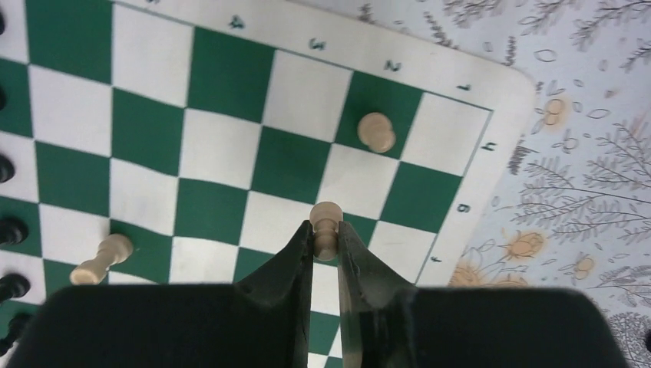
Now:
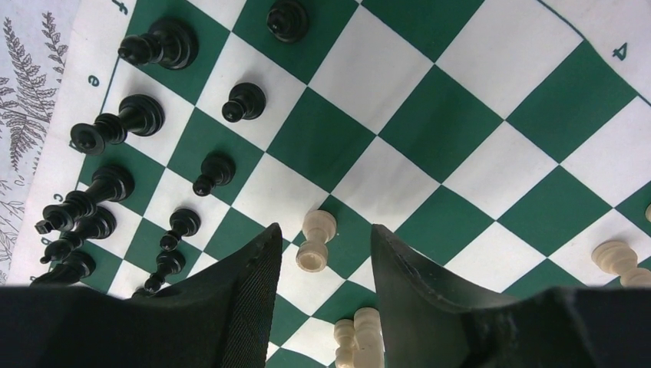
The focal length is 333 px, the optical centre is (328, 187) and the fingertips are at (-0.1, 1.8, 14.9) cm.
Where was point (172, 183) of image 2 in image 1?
out of view
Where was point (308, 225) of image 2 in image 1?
[99, 250]
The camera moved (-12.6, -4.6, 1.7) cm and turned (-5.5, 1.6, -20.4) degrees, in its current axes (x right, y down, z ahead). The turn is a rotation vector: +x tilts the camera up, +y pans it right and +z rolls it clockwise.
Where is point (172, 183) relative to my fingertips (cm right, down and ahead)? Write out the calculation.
Match in image 1: out of view, so can't triangulate
Depth: about 16.8 cm
Right of the camera = (x - centre x) * depth / focal length = (172 - 328) * 16.8 / 333 = -7.9 cm
Down from the camera = (y - centre y) * depth / focal length = (183 - 187) * 16.8 / 333 = -0.2 cm
From the fingertips = (right, down, depth) - fingertips = (-7.9, -0.2, 16.8) - (-0.1, 1.8, 14.9) = (-7.8, -2.0, 1.9) cm
Would closing now pinch that exact spot? no
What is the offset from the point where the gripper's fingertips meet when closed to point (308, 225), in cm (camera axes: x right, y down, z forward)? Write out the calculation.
Match in image 1: (99, 250)
Lens distortion: small
Without the rotation = (99, 250) rotated by (5.5, -1.6, 20.4) degrees = (83, 132)
Parallax in x = 83 - 308 = -225 px
Pixels from centre = 83 - 328 = -245 px
Depth = (focal length * move right - pixels from centre * move ahead) / parallax = (333 * (-12.6) - (-245) * 1.7) / (-225) = (-4195.8 - (-416.5)) / (-225) = -3779.3 / (-225) = 16.8 cm
Right of the camera = (x - centre x) * depth / focal length = (308 - 328) * 16.8 / 333 = -1.0 cm
Down from the camera = (y - centre y) * depth / focal length = (225 - 187) * 16.8 / 333 = 1.9 cm
From the fingertips = (right, down, depth) - fingertips = (-1.0, 1.9, 16.8) - (-0.1, 1.8, 14.9) = (-0.9, 0.1, 1.9) cm
Would closing now pinch that exact spot? maybe
